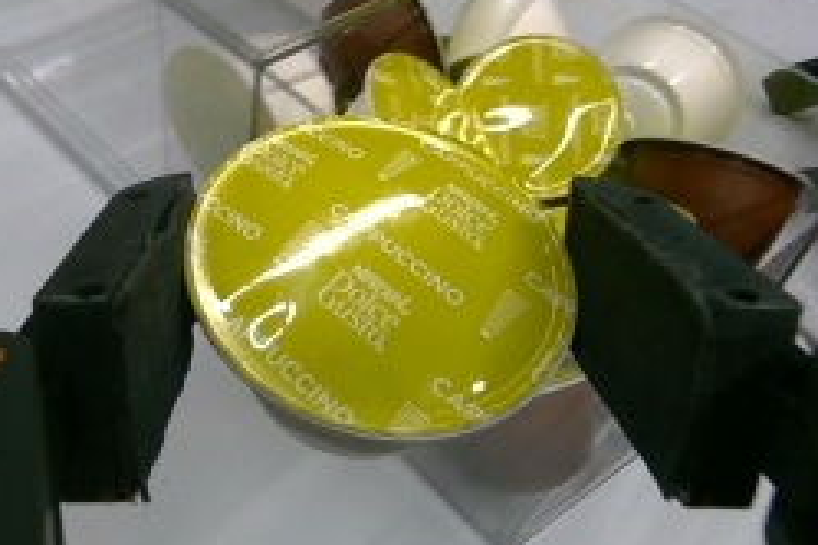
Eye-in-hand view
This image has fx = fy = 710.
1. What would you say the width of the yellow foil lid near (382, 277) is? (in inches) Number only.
2.0
